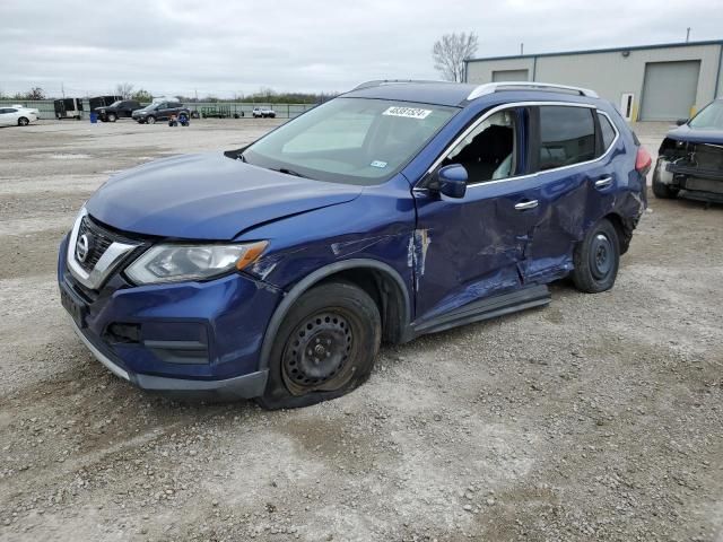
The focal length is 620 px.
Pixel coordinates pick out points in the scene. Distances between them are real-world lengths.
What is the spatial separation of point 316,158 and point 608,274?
305 cm

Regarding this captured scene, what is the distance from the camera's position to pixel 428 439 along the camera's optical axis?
3229 mm

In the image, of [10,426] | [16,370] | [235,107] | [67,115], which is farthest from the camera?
[235,107]

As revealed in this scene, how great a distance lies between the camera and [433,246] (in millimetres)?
3750

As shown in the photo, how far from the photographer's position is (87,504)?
2658 millimetres

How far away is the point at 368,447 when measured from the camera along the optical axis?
3145 millimetres

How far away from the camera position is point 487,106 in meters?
4.19

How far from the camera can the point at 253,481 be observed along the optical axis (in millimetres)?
2852

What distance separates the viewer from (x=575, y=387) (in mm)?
3854

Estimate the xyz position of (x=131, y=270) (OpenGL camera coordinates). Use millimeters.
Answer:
(-1096, 3, -2963)

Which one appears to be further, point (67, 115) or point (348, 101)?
point (67, 115)

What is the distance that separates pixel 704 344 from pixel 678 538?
2.35 m

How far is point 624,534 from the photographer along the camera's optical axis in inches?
103

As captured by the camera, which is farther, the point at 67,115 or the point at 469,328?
the point at 67,115

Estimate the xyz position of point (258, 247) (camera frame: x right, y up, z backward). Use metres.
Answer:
(-0.49, 0.11, -2.96)

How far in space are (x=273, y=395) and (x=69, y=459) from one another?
1.01 metres

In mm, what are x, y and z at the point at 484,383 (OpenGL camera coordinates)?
(762, -699, -3863)

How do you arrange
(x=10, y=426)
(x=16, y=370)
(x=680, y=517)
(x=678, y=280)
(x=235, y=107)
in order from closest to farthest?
(x=680, y=517) → (x=10, y=426) → (x=16, y=370) → (x=678, y=280) → (x=235, y=107)

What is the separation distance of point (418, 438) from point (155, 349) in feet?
4.59

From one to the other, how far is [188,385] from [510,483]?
62.8 inches

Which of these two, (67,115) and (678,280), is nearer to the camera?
(678,280)

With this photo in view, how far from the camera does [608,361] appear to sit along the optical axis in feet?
13.9

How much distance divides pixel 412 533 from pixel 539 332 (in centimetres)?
249
